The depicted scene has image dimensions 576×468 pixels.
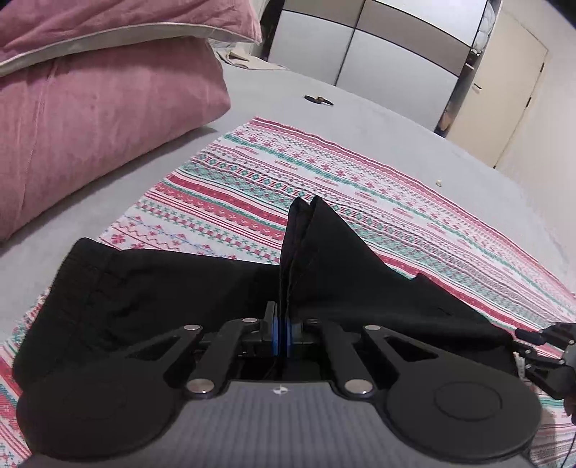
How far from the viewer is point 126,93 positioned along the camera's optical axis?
240 mm

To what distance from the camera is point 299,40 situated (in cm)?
156.8

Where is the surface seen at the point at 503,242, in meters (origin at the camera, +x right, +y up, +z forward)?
(0.545, 0.008, 0.495)

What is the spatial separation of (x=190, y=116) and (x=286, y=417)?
415mm

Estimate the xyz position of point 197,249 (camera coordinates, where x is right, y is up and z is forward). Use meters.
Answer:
(-0.089, -0.004, 0.261)

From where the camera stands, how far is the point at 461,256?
387 mm

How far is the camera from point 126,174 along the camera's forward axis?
0.316 metres

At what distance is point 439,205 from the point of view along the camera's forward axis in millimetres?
504

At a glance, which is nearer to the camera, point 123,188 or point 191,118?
point 123,188

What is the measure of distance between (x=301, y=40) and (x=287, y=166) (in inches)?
71.80

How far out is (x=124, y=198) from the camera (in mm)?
283

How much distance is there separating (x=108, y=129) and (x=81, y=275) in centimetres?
17.9

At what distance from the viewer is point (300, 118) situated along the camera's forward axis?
24.88 inches

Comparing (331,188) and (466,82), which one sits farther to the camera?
(466,82)

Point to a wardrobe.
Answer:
(378, 53)

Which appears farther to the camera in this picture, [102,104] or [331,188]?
[331,188]

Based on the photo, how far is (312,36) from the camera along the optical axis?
1519 mm

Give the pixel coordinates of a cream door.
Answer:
[503, 108]

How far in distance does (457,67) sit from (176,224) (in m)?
2.107
